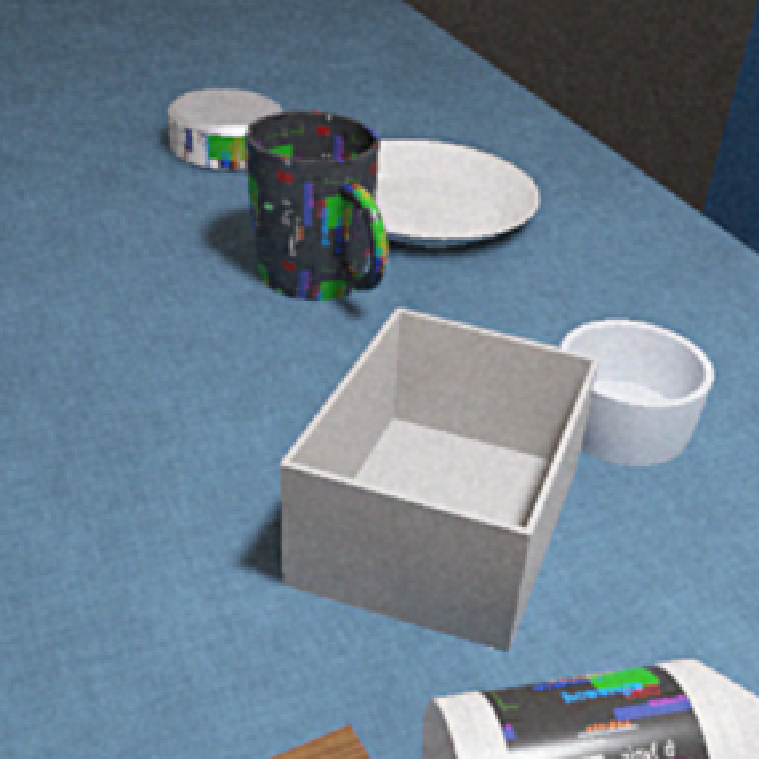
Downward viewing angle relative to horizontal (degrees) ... 34°
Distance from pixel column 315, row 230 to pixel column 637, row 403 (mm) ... 221mm
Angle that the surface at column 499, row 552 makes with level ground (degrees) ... 90°
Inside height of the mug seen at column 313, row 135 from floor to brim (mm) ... 84mm
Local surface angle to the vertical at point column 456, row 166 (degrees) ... 55°
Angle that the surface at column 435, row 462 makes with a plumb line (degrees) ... 90°
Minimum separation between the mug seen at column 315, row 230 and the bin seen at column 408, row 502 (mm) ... 81mm
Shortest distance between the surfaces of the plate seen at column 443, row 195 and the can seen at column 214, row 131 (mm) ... 48mm
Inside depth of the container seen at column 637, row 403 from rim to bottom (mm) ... 37mm
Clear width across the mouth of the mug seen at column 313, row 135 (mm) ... 72mm
